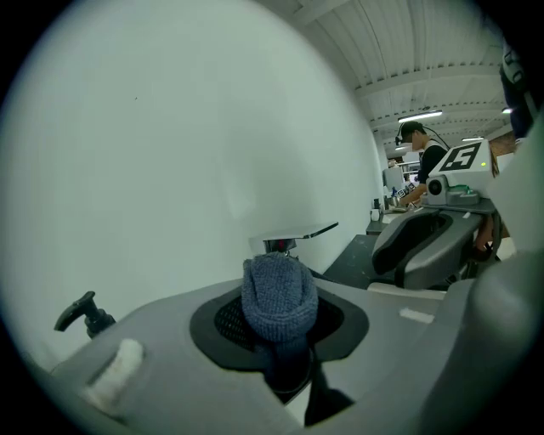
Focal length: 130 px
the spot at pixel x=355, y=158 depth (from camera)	26.8 inches
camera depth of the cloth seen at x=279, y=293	2.3 inches
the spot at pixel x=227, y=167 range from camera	6.8 inches
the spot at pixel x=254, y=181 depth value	8.1 inches
